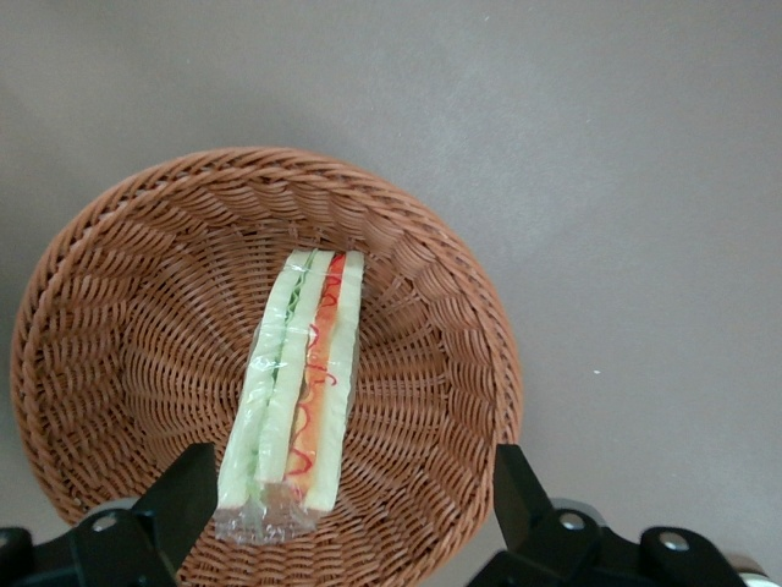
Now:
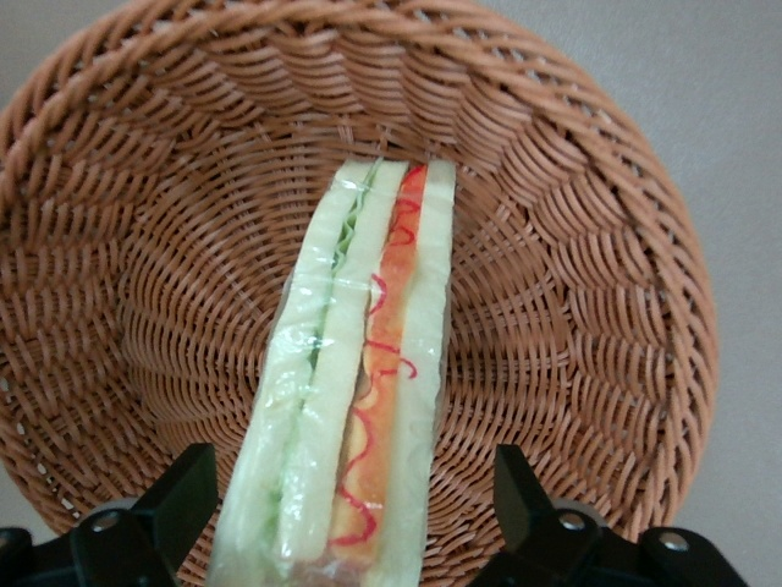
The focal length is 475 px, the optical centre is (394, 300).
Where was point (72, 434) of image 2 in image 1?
[83, 447]
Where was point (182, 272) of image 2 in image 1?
[175, 323]
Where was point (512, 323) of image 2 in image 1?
[405, 355]
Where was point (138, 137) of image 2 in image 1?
[153, 234]
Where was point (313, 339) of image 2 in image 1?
[274, 362]
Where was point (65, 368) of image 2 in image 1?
[81, 396]
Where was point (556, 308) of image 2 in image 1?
[434, 345]
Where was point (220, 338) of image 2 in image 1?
[202, 370]
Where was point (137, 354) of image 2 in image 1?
[135, 384]
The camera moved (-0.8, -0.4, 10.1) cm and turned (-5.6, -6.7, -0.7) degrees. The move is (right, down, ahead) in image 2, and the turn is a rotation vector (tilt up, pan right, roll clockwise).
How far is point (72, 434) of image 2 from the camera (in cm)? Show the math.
Same point in image 1: (83, 447)
Lens distortion: small
Without the rotation = (83, 447) rotated by (5.6, 6.7, 0.7) degrees = (162, 387)
Shift in x = 162 - 72 = 90 px
Pixels from centre = 162 - 394 = -232 px
Depth = (focal length × move right - pixels from centre × move ahead) / shift = (475 × (-0.8) - (-232) × 10.1) / 90 = (-380 - (-2343.2)) / 90 = 1963.2 / 90 = 21.8 cm
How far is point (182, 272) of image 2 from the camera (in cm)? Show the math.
Same point in image 1: (175, 323)
Lens distortion: small
Without the rotation = (175, 323) rotated by (5.6, 6.7, 0.7) degrees = (239, 274)
Shift in x = 239 - 182 = 57 px
Pixels from centre = 239 - 394 = -155 px
Depth = (focal length × move right - pixels from centre × move ahead) / shift = (475 × (-0.8) - (-155) × 10.1) / 57 = (-380 - (-1565.5)) / 57 = 1185.5 / 57 = 20.8 cm
